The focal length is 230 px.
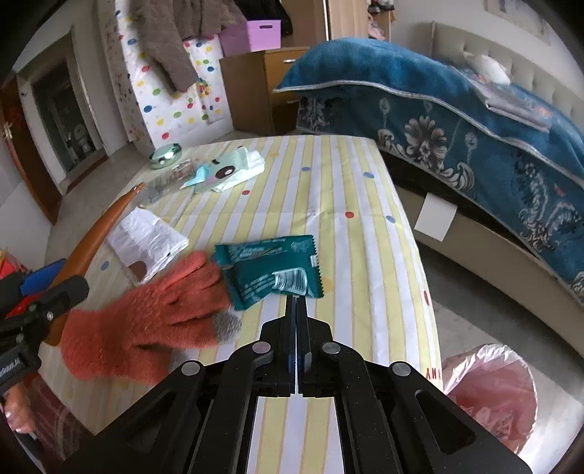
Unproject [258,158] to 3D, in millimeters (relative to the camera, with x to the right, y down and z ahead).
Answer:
(-49, -120, 283)

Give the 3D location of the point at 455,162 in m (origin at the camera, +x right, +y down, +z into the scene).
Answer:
(0.302, -0.161, 0.323)

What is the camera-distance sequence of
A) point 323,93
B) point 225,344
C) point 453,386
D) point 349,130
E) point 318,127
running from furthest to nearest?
1. point 318,127
2. point 349,130
3. point 323,93
4. point 453,386
5. point 225,344

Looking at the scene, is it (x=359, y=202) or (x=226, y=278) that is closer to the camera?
(x=226, y=278)

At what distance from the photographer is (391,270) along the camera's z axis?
6.90 inches

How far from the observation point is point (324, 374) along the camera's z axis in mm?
65

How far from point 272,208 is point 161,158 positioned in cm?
26.0

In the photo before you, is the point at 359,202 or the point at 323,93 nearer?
the point at 359,202

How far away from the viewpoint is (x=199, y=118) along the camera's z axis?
4.006ft

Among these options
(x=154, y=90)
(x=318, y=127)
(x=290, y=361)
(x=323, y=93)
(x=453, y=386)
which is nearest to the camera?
(x=290, y=361)

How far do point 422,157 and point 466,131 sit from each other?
0.12m

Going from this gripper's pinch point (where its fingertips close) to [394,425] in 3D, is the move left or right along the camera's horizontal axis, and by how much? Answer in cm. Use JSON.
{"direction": "right", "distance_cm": 2.6}

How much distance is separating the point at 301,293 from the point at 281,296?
0.02m

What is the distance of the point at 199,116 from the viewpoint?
120.8cm

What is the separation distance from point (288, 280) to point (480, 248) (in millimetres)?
510

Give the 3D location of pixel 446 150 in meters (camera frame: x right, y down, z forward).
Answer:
(0.284, -0.183, 0.321)

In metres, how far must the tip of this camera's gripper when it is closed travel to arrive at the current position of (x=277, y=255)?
0.05

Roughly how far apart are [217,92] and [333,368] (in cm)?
166.8

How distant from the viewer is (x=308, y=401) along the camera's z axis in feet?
0.38

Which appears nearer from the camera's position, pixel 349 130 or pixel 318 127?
pixel 349 130

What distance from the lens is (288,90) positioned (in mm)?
383

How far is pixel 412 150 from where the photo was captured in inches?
14.79

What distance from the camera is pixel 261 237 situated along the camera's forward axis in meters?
0.21

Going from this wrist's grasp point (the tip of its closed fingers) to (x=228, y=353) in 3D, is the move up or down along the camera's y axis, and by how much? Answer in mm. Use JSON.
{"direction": "down", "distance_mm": 37}

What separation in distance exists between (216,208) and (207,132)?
1.42 m

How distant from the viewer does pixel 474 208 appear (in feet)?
1.18

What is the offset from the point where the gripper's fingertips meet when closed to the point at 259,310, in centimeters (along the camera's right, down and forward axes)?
(-2.7, 0.9, 3.1)
